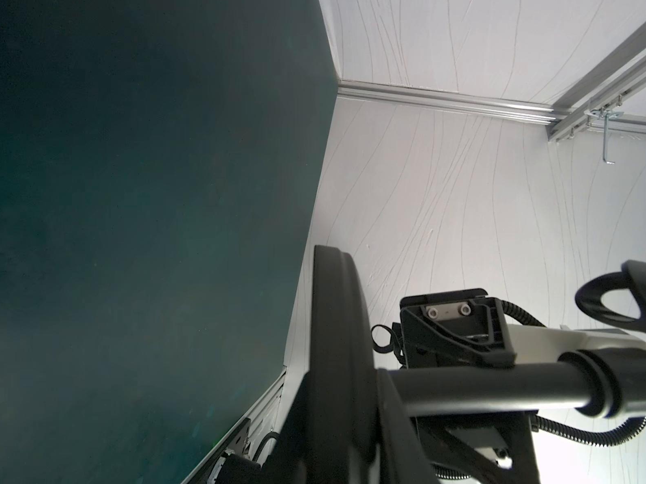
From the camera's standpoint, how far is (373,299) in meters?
0.69

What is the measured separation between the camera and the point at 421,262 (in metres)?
0.67

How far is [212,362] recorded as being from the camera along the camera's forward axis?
378mm

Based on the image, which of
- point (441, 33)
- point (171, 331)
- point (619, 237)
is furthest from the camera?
point (619, 237)

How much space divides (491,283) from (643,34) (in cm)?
48.0

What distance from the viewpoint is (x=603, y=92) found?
47.9 cm

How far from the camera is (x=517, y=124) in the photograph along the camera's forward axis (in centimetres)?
64.2

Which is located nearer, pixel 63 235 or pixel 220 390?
pixel 63 235

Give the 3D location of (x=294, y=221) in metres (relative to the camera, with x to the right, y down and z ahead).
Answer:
(-0.055, -0.041, 0.562)

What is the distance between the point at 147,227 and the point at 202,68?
0.465ft

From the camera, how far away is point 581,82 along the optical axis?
511mm

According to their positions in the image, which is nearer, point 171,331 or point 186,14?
point 186,14

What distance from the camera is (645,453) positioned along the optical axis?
547mm

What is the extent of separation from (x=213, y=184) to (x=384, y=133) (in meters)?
0.53

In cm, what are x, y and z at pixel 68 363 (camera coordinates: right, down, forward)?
(-17.1, 7.6, 19.9)

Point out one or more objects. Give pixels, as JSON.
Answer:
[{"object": "rod", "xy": [483, 385]}]

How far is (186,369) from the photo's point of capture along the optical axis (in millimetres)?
327

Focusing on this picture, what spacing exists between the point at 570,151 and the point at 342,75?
1.924 feet
